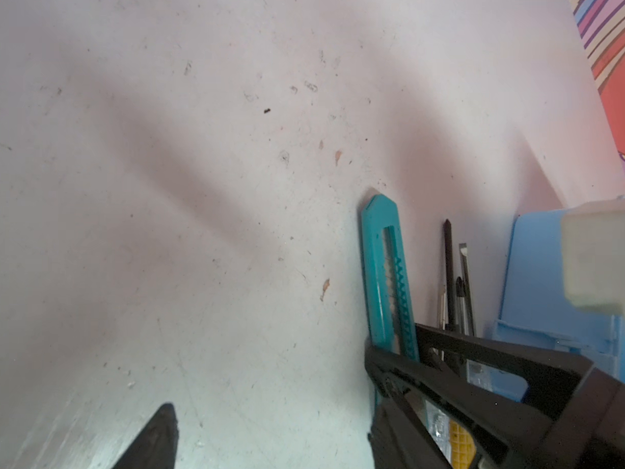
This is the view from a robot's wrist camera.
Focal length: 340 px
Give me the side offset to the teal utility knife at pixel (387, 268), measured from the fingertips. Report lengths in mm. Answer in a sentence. The lateral offset of the teal utility knife at pixel (387, 268) from the gripper fingertips is 66 millimetres right.
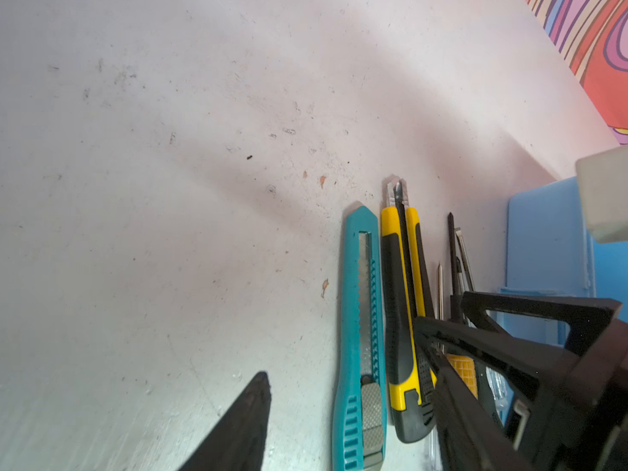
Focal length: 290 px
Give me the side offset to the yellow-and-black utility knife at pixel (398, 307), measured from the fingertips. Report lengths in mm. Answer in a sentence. The lateral offset of the yellow-and-black utility knife at pixel (398, 307) from the gripper fingertips is 33 millimetres right.
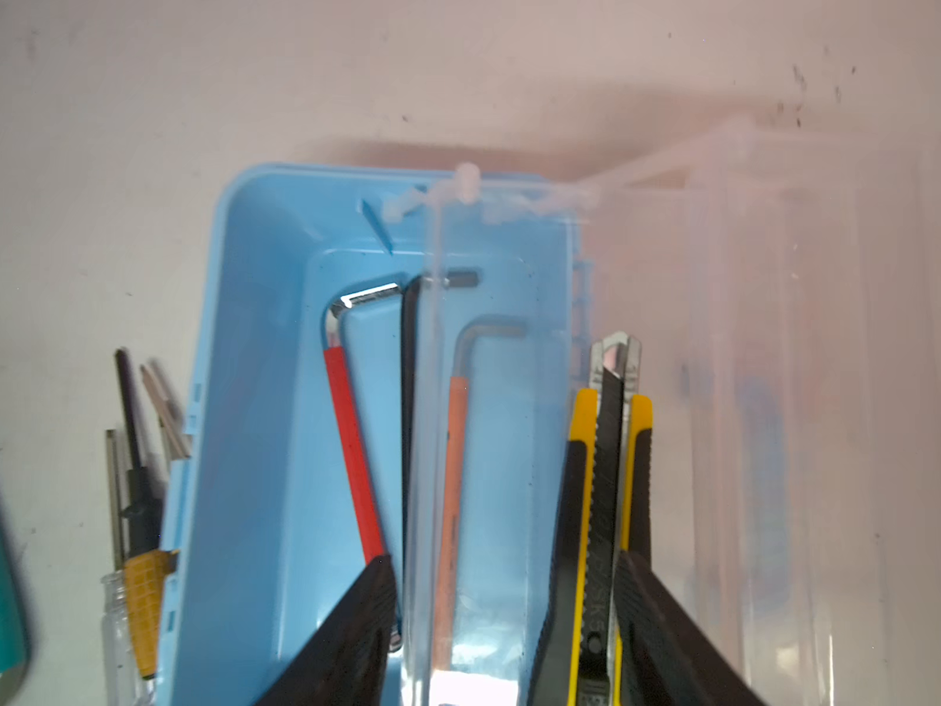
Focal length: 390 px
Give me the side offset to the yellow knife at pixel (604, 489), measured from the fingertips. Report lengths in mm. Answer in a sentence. The lateral offset of the yellow knife at pixel (604, 489) from the gripper fingertips is 39 millimetres right.
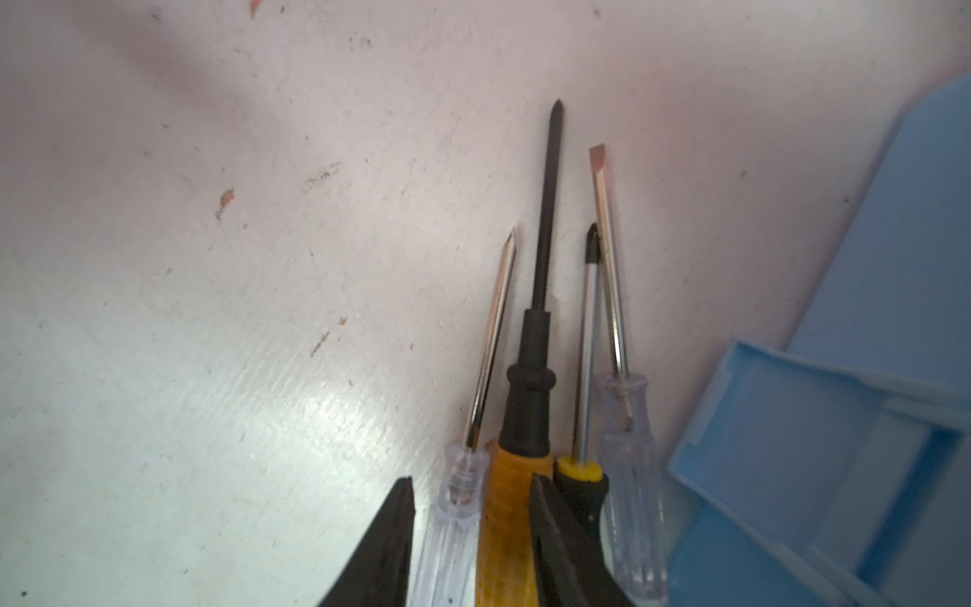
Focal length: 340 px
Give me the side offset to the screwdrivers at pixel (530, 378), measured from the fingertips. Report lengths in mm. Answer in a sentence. The lateral offset of the screwdrivers at pixel (530, 378) from the gripper fingertips is 21 millimetres right.
